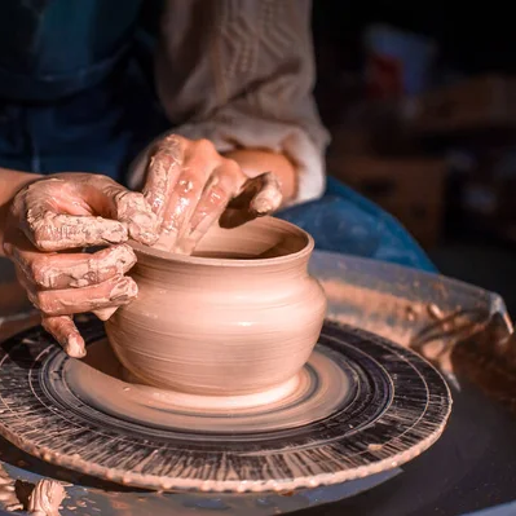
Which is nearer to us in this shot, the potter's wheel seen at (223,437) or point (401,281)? the potter's wheel seen at (223,437)
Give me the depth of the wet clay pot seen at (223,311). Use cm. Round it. roughly 80 cm
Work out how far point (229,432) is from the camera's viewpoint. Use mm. roughly 788 mm
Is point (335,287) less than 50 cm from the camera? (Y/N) N
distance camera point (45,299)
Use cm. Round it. roughly 83 cm
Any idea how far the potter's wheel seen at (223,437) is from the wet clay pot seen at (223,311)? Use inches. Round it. roughly 3 in
